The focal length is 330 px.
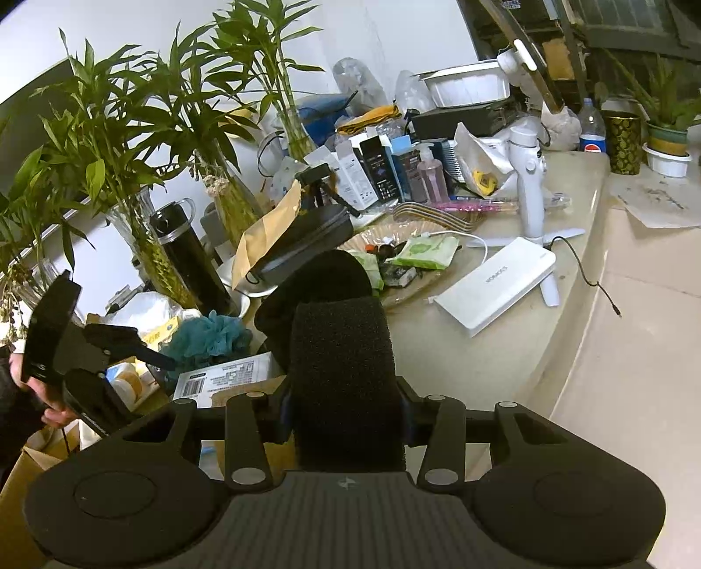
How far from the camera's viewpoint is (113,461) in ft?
0.161

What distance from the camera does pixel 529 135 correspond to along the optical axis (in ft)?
1.041

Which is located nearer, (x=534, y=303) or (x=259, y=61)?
(x=534, y=303)

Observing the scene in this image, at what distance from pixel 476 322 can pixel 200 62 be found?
730 mm

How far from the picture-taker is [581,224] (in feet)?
1.467

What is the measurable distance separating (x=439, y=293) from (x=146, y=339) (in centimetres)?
51.6

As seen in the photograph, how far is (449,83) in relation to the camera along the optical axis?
597 millimetres

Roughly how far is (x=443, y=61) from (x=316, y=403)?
4.542 feet

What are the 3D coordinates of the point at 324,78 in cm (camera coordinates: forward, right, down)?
(126.3, -10.0, -105.0)

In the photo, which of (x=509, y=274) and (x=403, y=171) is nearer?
(x=509, y=274)

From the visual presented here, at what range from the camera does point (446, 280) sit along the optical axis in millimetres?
443

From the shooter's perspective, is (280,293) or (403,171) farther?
(403,171)

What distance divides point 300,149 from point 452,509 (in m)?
0.852

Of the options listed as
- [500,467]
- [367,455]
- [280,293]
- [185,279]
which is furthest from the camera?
[185,279]

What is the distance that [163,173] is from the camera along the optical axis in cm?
51.0

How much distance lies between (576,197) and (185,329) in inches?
29.09

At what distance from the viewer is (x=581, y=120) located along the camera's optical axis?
0.687 meters

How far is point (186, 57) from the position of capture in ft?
1.692

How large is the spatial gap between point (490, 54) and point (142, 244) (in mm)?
1265

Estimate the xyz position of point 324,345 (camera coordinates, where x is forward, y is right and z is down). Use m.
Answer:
(0.111, -0.007, 0.014)

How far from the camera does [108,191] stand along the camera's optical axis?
1.519 ft

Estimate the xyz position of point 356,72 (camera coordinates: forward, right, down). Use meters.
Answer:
(1.190, 0.046, -1.027)

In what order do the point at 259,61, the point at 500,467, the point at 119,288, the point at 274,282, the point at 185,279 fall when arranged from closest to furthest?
the point at 500,467
the point at 185,279
the point at 274,282
the point at 259,61
the point at 119,288
